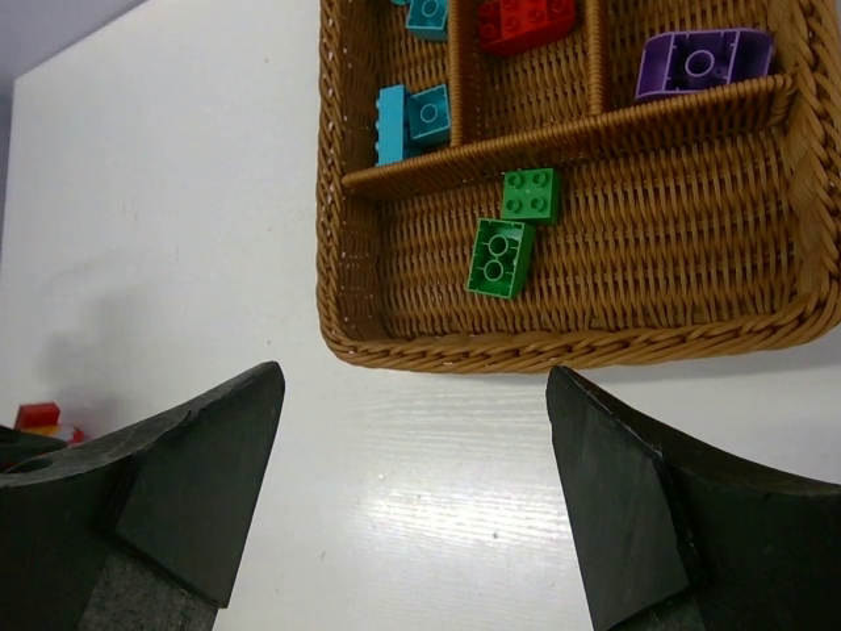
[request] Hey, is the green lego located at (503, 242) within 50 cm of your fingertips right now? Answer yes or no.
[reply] yes
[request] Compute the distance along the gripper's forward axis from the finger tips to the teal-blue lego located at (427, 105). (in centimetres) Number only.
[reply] 26.1
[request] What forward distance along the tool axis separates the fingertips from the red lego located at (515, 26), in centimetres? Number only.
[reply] 28.0
